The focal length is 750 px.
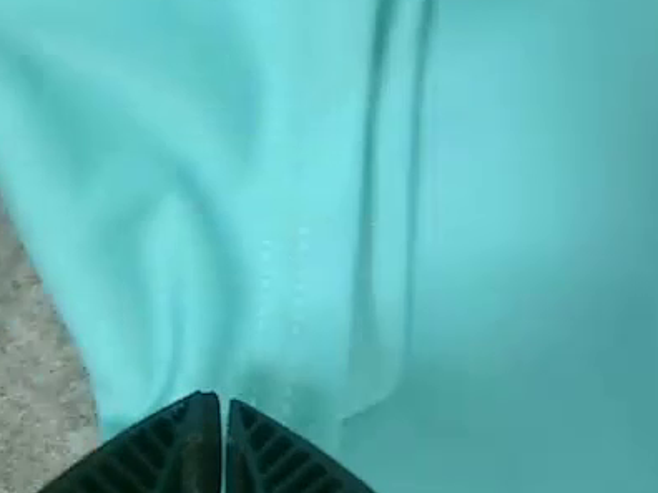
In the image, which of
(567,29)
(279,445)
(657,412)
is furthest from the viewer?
(657,412)

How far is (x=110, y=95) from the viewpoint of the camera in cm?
13.1

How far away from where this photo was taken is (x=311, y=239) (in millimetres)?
142

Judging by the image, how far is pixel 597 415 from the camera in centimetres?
16.0

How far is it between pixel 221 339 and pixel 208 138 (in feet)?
0.128

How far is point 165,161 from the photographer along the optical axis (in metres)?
0.136

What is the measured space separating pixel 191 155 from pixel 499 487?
9.6 centimetres

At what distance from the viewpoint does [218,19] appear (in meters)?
0.130

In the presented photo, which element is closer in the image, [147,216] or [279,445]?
[279,445]

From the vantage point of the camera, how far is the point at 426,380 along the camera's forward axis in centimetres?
15.5

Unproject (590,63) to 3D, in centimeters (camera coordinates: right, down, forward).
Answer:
(4.6, -3.2, 13.9)

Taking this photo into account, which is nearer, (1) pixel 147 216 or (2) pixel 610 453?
(1) pixel 147 216

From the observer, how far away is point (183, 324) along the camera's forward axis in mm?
144

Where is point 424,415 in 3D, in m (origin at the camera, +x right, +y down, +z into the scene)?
(0.020, 0.036, 0.157)

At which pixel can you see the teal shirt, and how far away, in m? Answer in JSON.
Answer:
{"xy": [522, 228], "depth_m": 0.148}

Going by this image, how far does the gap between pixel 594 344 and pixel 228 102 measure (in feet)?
0.287

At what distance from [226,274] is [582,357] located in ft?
0.244

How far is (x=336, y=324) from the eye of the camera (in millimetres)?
147
